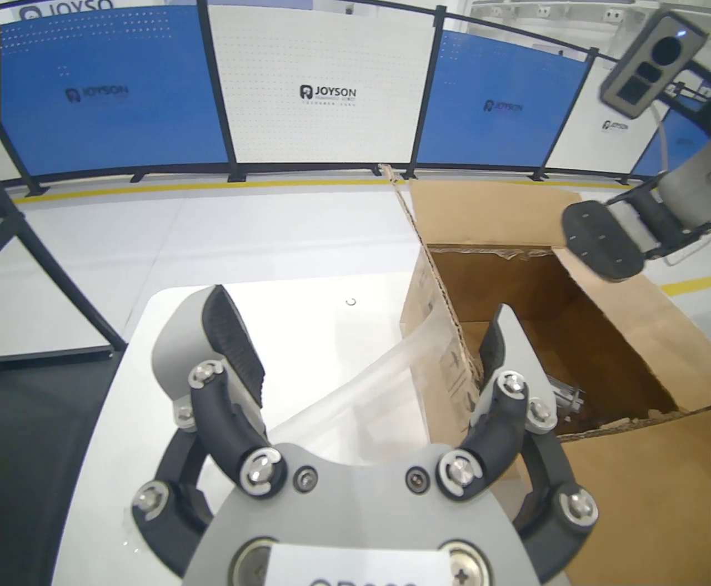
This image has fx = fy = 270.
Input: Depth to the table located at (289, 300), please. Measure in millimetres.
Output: The camera is 466 millimetres from the table located at (289, 300).
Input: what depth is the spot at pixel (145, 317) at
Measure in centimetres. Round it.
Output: Approximately 41 centimetres.
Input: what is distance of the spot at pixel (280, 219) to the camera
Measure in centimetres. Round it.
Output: About 175 centimetres from the camera.
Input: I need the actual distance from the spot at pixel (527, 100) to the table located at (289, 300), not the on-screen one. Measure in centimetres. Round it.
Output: I get 283 centimetres.
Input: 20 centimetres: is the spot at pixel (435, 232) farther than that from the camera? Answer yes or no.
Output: Yes.
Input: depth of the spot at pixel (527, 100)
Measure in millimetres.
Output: I'd estimate 2152 millimetres.
